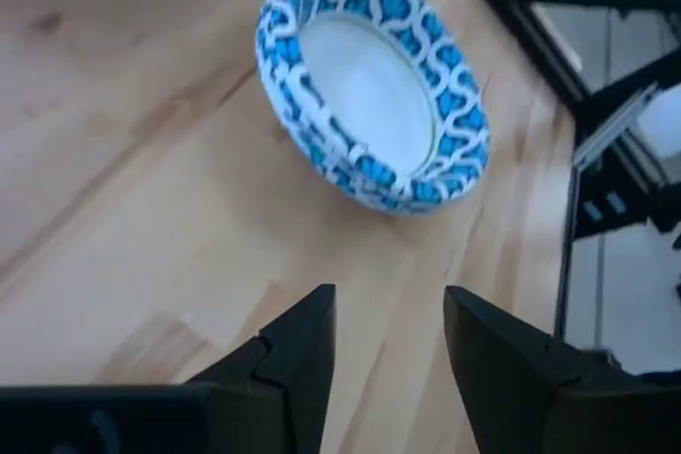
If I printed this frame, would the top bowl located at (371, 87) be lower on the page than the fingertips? Nope
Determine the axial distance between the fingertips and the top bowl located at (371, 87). 9.4in
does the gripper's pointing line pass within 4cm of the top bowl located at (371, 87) Nope
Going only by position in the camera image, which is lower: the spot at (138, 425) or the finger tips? The spot at (138, 425)
